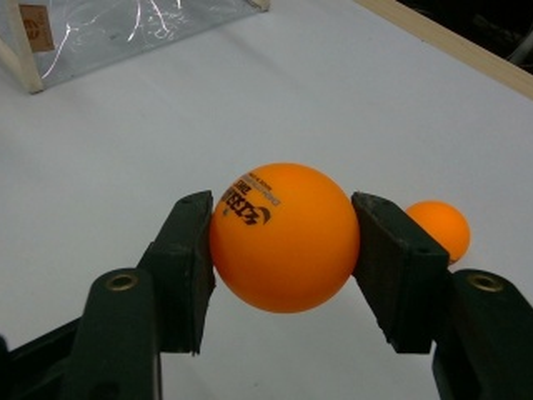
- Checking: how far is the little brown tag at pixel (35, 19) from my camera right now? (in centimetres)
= 25.6
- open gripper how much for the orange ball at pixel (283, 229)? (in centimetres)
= 3.4
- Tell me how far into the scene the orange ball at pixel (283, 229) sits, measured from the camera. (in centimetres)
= 7.4
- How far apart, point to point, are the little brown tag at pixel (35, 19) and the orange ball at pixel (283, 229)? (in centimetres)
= 27.8
